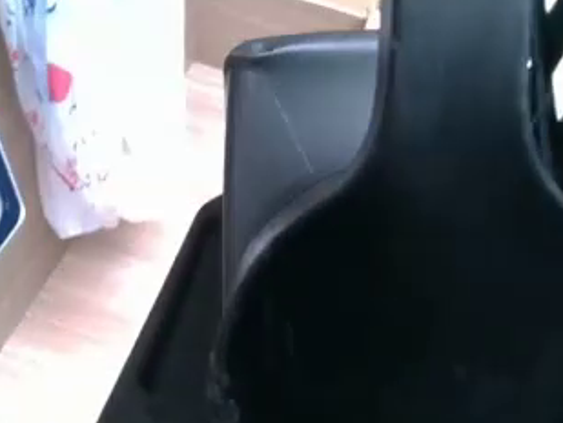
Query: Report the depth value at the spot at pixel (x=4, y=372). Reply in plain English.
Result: Measured from the camera, the spot at pixel (x=4, y=372) is 525 mm away.
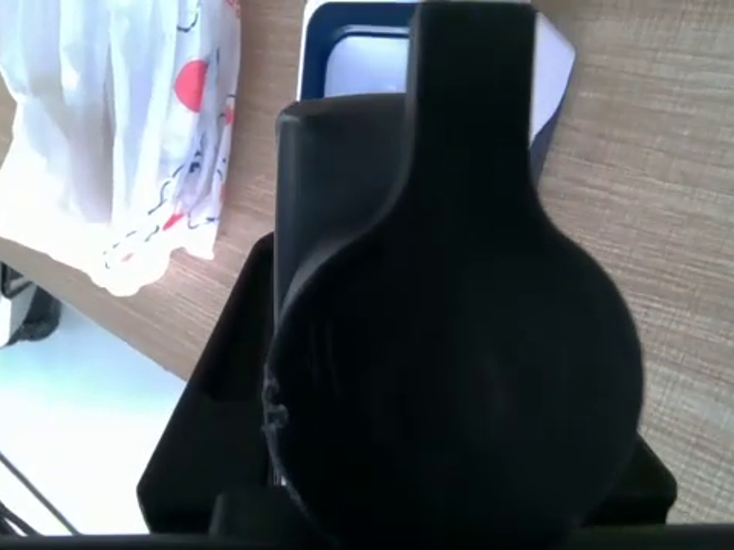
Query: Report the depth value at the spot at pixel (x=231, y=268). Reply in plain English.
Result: Measured from the camera, the spot at pixel (x=231, y=268) is 323 mm away.
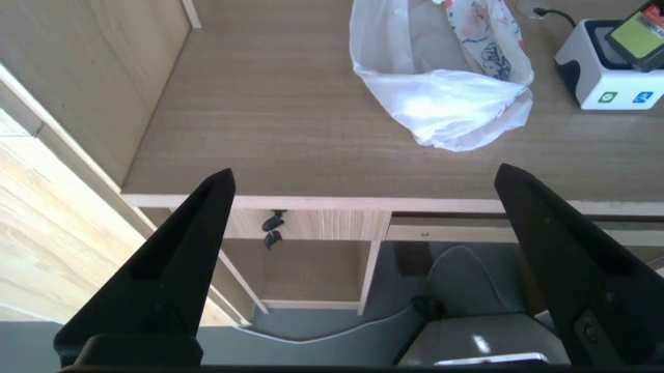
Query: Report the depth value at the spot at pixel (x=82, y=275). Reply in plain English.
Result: Measured from the camera, the spot at pixel (x=82, y=275) is 556 mm away.
